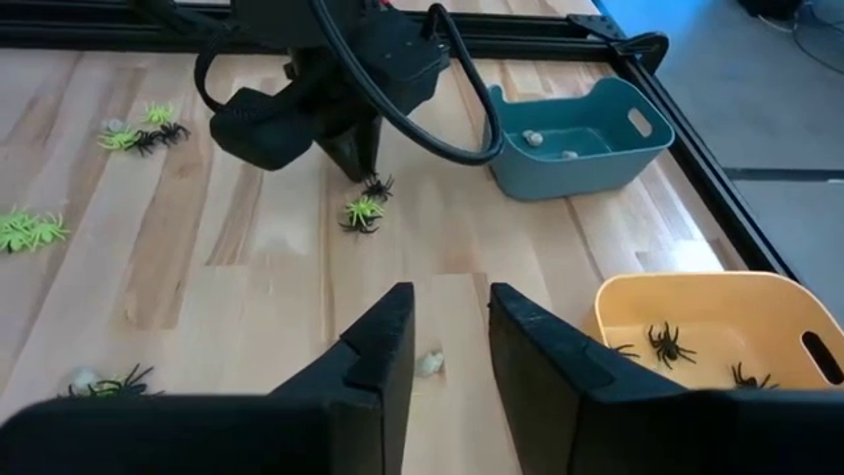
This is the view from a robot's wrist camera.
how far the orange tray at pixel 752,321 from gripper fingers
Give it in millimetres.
299
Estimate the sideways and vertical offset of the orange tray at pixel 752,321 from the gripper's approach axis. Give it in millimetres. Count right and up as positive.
(225, -109)
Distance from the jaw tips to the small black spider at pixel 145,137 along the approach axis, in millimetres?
289
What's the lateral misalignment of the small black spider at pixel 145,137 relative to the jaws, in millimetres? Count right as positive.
-256
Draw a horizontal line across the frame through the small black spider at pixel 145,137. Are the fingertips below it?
yes
